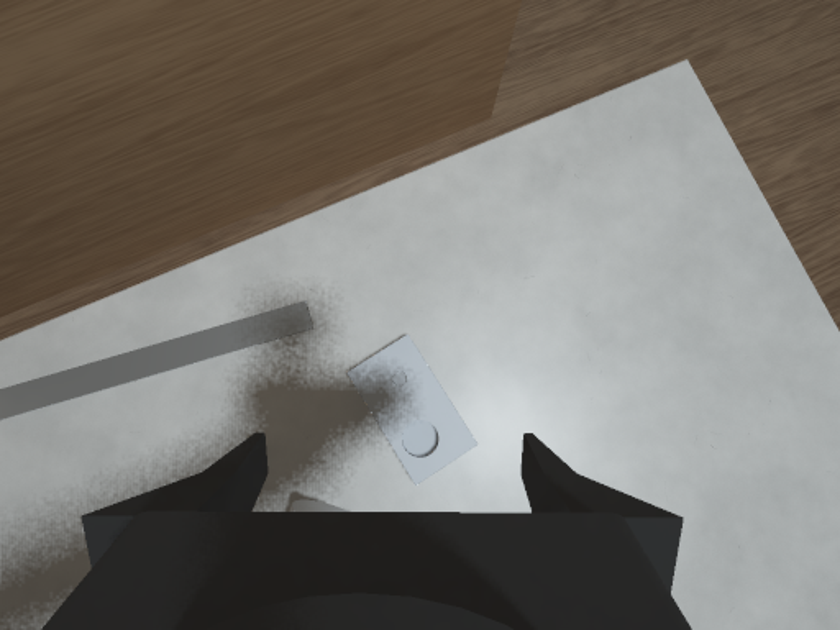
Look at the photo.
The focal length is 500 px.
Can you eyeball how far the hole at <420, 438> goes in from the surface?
1.2 cm
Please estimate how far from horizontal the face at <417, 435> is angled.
0°
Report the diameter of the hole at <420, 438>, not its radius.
3.2 cm
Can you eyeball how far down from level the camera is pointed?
82°
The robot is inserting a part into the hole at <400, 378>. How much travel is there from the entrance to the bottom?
0.4 cm
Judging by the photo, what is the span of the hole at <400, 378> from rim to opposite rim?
1.3 cm
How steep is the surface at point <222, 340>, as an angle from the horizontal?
0°
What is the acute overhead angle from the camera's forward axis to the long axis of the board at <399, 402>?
33°
